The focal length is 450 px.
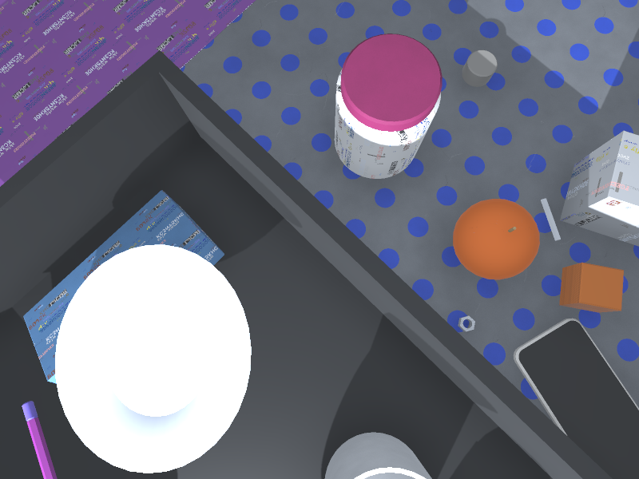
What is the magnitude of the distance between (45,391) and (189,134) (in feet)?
0.897

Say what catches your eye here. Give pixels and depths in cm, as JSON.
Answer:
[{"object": "nut", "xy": [470, 320], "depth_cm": 41.5}, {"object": "cylinder", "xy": [479, 68], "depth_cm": 44.9}, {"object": "plate", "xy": [152, 358], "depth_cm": 33.8}]

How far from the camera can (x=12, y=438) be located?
1.324 ft

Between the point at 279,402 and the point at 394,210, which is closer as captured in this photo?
the point at 279,402

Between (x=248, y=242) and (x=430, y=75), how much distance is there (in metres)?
0.220

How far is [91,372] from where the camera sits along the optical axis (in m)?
0.344

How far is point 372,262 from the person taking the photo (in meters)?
0.312

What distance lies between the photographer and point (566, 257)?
0.431 metres

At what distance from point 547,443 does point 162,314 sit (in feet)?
0.918

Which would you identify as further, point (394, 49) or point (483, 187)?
point (483, 187)

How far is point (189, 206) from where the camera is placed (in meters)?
0.444

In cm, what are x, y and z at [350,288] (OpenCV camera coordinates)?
(2.9, 4.6, 42.5)

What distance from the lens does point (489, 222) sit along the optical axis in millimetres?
374

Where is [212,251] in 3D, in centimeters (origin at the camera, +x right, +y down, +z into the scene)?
(-9.2, 1.0, 38.4)

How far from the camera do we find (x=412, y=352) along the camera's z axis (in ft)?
1.353

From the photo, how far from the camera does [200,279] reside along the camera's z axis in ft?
1.082

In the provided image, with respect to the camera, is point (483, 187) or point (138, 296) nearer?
point (138, 296)

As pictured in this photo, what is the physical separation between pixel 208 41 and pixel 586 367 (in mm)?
1211
